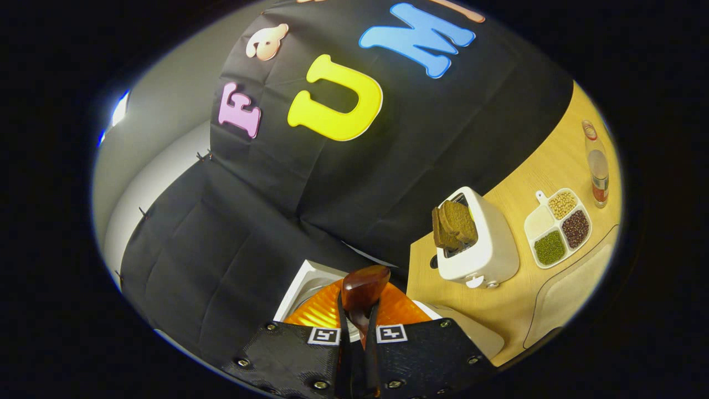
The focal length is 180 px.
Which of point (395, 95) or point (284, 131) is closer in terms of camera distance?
point (395, 95)

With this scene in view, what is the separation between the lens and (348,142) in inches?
23.36

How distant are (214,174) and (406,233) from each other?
101.6cm

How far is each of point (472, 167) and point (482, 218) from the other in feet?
1.145

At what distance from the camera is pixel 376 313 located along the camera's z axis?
0.084m

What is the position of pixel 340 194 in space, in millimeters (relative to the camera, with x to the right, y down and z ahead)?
(-63, -37, 727)

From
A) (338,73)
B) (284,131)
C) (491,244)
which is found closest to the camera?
(491,244)

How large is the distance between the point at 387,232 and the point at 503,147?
0.624 metres

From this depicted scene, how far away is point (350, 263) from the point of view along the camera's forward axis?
0.821 m

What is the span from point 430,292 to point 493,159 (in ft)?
1.847

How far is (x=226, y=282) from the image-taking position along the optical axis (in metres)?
0.764

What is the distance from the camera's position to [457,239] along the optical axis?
0.982ft

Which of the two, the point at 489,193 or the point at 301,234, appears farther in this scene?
the point at 301,234

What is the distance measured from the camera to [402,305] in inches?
3.62

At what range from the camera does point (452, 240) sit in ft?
0.996

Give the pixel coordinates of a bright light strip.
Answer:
[119,111]

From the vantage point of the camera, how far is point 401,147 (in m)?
0.564

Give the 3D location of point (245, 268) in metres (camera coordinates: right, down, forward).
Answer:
(-0.660, 0.443, 0.852)
